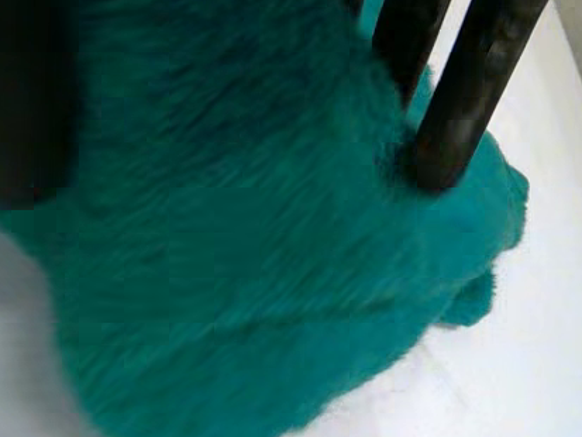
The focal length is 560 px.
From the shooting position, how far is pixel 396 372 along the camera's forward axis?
0.248 m

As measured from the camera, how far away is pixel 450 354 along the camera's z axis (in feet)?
0.928

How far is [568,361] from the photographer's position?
38.5 cm

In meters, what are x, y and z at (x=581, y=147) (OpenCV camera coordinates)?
(0.294, -0.073, 0.579)

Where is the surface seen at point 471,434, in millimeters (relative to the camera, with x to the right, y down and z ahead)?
(87, 104, 275)

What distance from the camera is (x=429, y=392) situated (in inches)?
10.27

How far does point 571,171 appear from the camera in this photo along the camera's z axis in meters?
0.524

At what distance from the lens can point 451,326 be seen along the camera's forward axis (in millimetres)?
292

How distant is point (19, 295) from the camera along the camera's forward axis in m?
0.145

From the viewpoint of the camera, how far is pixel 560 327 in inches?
15.40

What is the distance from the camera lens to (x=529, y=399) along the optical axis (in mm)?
328

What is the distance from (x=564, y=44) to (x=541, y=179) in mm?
311

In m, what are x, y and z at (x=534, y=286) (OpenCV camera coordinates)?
(0.162, 0.045, 0.381)
